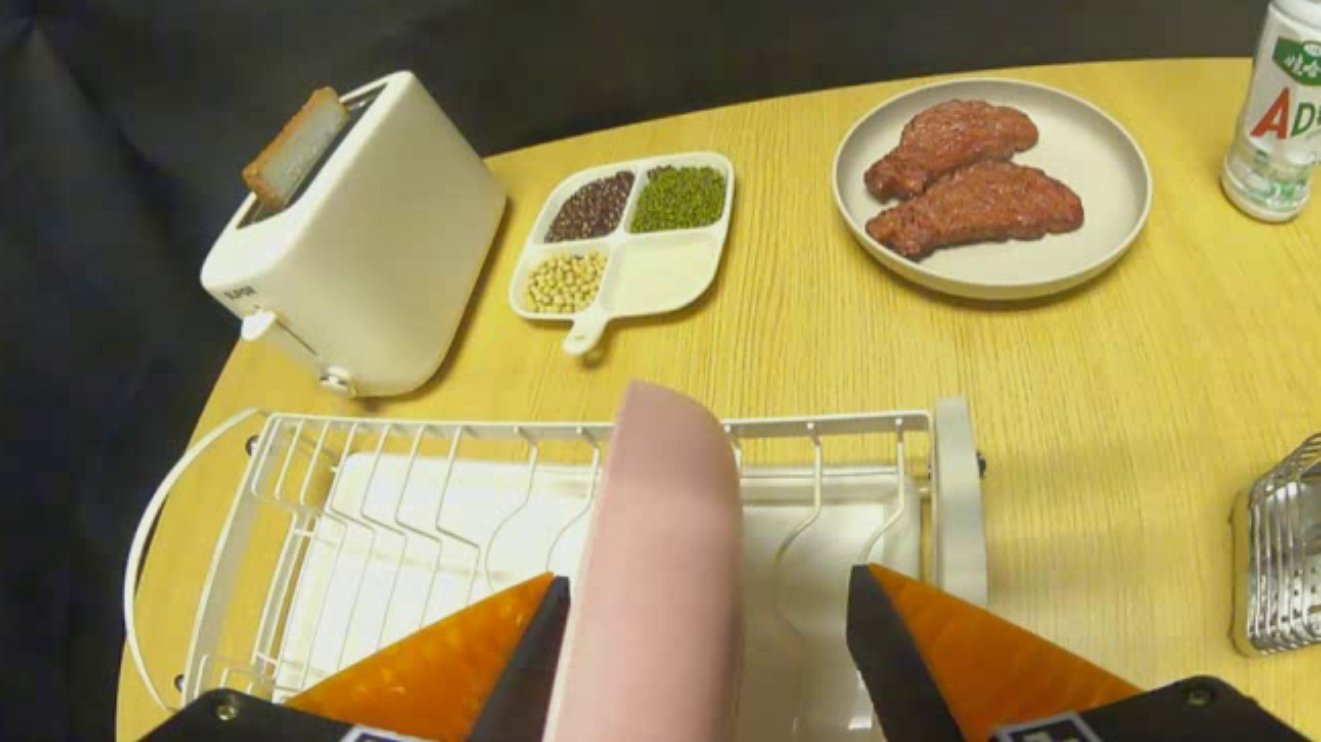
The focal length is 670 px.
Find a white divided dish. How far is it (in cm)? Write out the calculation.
Location: (624, 248)
Edge pixels: (510, 299), (733, 190)
Size in pixels = √((733 − 510)² + (299 − 190)²) = 248 px
Actual size ≈ 16.9 cm
Distance = focal length × actual size / size in pixels = 670 × 16.9 / 248 = 45.7 cm
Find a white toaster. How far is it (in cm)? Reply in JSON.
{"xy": [365, 244], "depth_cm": 35.8}
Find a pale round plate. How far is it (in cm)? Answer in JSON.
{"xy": [992, 187], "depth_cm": 36.2}
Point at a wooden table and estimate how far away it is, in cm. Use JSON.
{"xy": [1162, 375], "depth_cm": 27.1}
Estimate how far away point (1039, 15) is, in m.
0.444
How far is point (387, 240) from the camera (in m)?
0.377
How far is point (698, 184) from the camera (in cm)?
45.1
